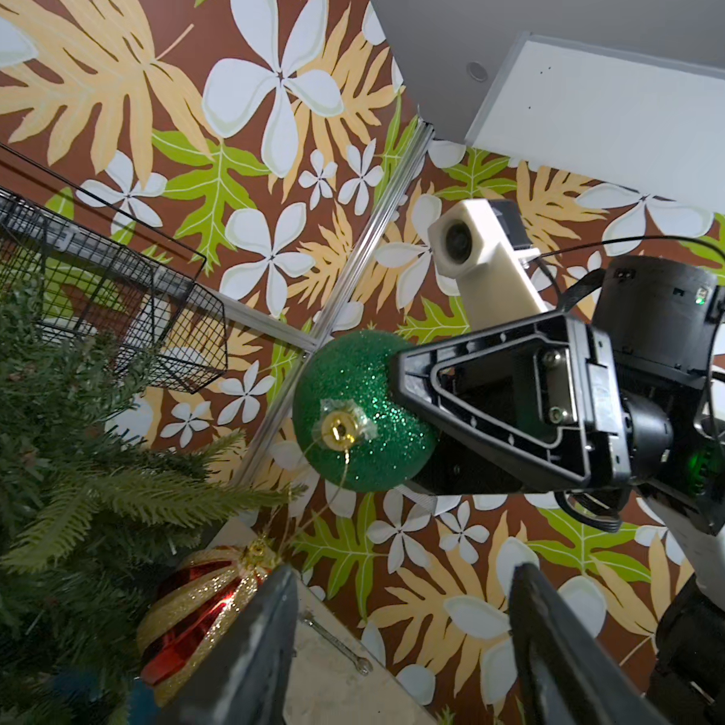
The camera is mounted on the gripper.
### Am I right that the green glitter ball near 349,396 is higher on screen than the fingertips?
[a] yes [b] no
[a]

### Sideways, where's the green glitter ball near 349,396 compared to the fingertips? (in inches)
Left 0.7 inches.

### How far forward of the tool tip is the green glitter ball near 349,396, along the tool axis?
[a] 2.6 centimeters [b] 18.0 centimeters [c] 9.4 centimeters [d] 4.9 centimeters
[d]

